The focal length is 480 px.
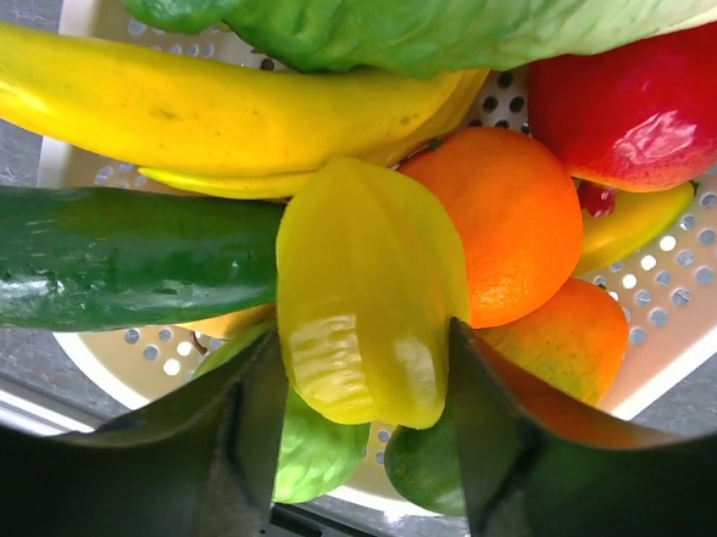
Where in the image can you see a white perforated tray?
(690, 307)

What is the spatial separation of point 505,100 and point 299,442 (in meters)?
0.167

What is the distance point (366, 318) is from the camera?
4.79 inches

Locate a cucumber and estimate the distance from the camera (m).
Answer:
(111,255), 0.146 m

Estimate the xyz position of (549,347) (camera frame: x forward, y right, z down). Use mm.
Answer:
(178, 72, 30)

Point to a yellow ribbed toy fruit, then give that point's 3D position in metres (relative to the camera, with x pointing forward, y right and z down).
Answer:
[367,285], at (0.121, 0.002, 0.004)

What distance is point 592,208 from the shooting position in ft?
0.623

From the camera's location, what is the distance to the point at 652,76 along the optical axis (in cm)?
14.2

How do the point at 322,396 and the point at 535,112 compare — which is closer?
the point at 322,396

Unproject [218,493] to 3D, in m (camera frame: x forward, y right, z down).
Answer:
(0.079, -0.023, 0.037)

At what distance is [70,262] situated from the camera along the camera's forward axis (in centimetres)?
14.3

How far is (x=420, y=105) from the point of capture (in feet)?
0.476

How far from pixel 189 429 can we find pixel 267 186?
0.297 feet

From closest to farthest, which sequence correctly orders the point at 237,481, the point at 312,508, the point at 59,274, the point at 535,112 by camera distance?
1. the point at 237,481
2. the point at 59,274
3. the point at 535,112
4. the point at 312,508

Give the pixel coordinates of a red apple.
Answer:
(654, 102)

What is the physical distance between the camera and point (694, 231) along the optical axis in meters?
0.187

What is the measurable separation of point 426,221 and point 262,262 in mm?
59

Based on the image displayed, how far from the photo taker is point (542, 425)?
72 mm

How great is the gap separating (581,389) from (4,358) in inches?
14.47

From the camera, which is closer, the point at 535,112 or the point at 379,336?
the point at 379,336

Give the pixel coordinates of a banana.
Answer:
(221, 108)

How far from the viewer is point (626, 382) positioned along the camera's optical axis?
0.192m
